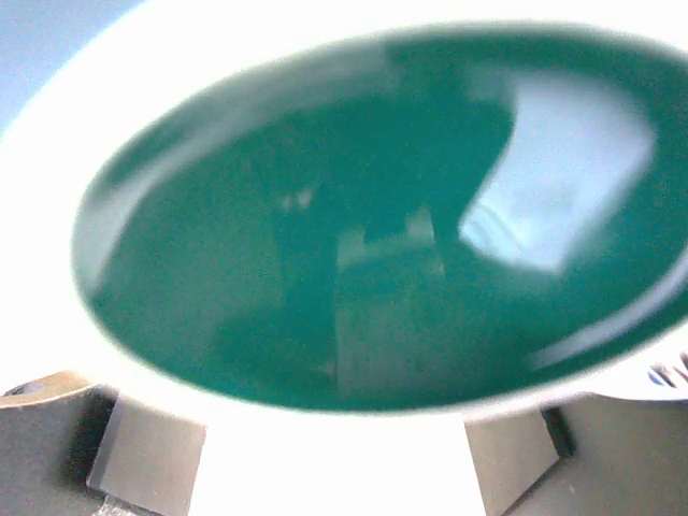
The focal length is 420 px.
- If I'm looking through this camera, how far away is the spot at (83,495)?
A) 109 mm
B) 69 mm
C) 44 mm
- B)
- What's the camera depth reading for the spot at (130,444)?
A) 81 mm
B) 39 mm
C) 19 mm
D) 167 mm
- A)
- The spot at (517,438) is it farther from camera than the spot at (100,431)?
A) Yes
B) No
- A)
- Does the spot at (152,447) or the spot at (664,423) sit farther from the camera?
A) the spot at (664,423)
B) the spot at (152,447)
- B)
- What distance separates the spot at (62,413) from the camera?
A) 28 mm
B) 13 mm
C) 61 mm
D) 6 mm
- C)
